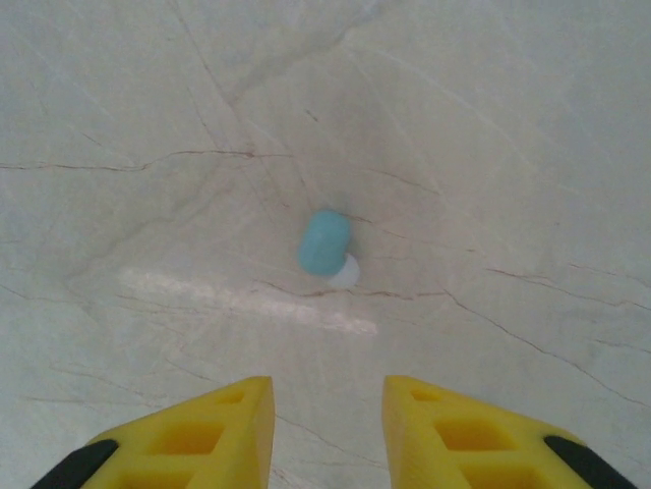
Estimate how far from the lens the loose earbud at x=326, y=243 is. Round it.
~0.13 m
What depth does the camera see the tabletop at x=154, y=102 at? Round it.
~0.12 m
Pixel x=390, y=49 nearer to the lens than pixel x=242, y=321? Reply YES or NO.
YES
